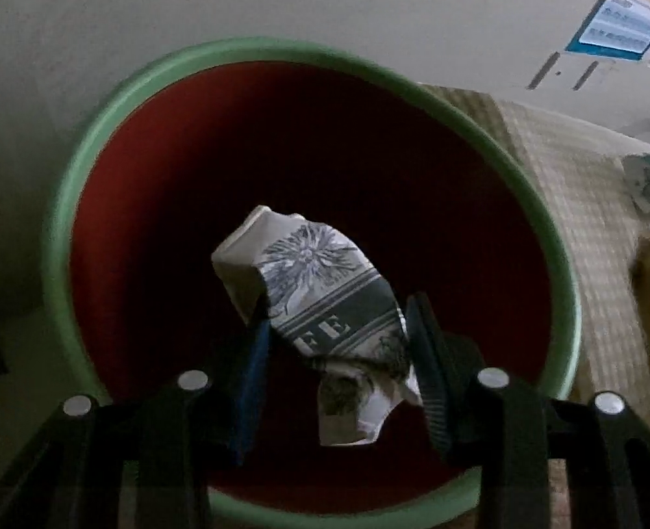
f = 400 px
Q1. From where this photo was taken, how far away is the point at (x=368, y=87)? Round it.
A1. Approximately 22 centimetres

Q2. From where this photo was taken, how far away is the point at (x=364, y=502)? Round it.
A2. Approximately 13 centimetres

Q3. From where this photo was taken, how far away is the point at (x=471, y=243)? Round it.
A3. Approximately 23 centimetres

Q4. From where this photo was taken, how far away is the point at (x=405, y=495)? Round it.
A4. Approximately 13 centimetres

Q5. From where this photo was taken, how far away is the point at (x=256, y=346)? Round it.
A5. Approximately 10 centimetres

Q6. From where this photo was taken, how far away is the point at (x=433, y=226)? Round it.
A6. Approximately 25 centimetres

